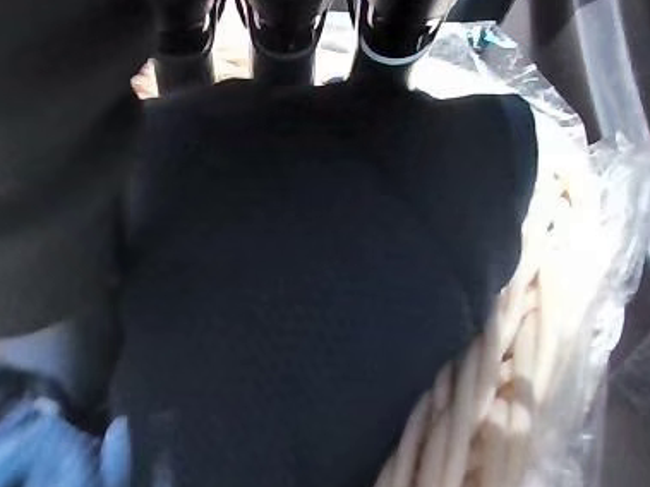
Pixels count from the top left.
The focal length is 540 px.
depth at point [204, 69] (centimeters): 12.8
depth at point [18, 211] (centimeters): 5.7
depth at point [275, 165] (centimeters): 9.7
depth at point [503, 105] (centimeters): 11.7
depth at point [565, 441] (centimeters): 12.3
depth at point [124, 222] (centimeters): 7.7
